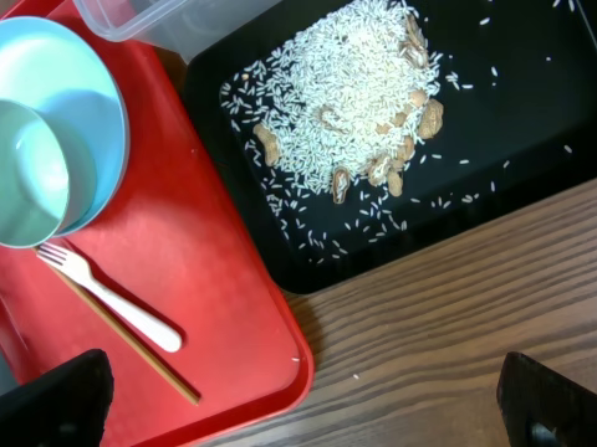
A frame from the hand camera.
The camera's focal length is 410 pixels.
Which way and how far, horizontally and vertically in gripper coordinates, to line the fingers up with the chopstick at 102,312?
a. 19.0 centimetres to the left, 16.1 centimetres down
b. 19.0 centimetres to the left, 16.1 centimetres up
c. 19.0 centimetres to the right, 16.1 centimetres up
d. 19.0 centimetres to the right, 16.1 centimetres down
a. 19.0 centimetres to the left, 16.1 centimetres down
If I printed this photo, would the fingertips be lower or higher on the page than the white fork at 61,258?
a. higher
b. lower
b. lower
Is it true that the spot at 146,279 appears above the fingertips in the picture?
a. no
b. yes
b. yes
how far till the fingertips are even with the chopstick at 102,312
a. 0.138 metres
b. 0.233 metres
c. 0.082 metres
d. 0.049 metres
b. 0.233 metres
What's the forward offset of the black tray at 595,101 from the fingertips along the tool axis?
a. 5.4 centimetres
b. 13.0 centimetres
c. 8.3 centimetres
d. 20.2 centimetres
d. 20.2 centimetres
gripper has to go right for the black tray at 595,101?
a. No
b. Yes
b. Yes
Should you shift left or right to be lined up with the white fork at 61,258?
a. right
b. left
b. left
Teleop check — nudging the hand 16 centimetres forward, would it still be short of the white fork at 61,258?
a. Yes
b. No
a. Yes
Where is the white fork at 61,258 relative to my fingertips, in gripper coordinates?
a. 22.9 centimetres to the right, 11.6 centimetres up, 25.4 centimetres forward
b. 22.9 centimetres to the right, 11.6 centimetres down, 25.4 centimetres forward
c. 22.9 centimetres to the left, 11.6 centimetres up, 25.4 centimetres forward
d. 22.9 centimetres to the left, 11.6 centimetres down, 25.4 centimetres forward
d. 22.9 centimetres to the left, 11.6 centimetres down, 25.4 centimetres forward
